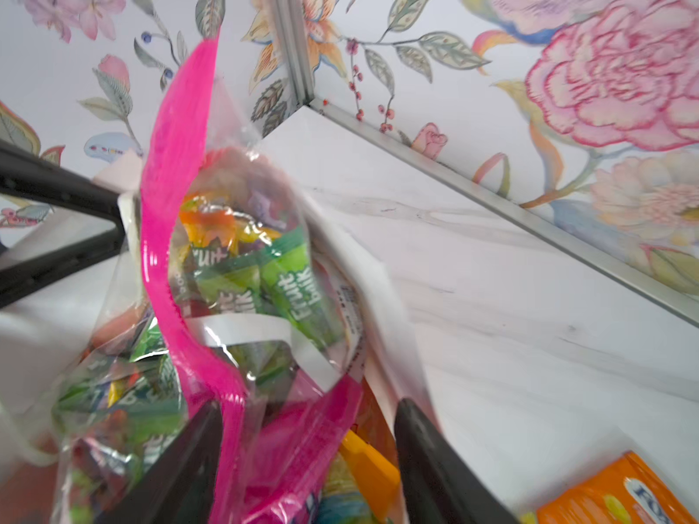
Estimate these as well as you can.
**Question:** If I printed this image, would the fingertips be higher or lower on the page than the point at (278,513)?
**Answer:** higher

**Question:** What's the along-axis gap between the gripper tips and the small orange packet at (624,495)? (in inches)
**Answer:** 2.7 inches

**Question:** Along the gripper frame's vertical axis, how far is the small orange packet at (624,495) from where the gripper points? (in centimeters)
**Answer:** down 17.8 centimeters

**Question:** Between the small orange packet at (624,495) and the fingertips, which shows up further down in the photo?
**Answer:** the small orange packet at (624,495)

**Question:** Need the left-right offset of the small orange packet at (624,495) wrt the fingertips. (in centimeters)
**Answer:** right 25.1 centimeters

